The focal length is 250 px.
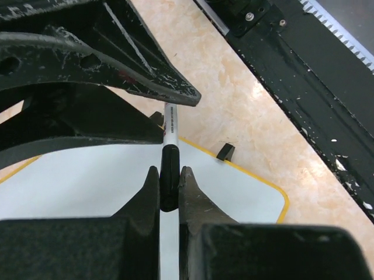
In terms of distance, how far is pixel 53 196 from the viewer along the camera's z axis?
1.076 ft

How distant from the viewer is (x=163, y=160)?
146mm

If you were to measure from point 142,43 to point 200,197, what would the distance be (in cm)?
10.3

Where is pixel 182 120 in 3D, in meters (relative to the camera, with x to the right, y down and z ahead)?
(-0.010, -0.036, 0.463)

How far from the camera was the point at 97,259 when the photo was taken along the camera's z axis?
30 mm

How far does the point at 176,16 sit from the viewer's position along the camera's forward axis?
48.5 cm

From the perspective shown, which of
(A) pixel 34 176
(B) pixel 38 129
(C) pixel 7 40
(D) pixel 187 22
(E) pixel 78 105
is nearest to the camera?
(C) pixel 7 40

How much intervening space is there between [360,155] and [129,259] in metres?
0.403

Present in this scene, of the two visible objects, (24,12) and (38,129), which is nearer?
(24,12)

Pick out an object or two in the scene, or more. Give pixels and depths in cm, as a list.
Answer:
- marker (171,125): 16.9 cm

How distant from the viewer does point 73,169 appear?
36.1 centimetres

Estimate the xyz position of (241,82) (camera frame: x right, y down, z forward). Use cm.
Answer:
(9.0, -9.6, 42.8)

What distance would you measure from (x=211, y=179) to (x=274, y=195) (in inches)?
3.55

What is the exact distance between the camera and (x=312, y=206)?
0.374 metres

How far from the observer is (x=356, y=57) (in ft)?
1.186

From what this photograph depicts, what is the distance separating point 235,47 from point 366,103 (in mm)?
211

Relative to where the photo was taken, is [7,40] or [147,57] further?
[147,57]

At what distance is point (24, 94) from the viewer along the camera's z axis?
12.7 cm
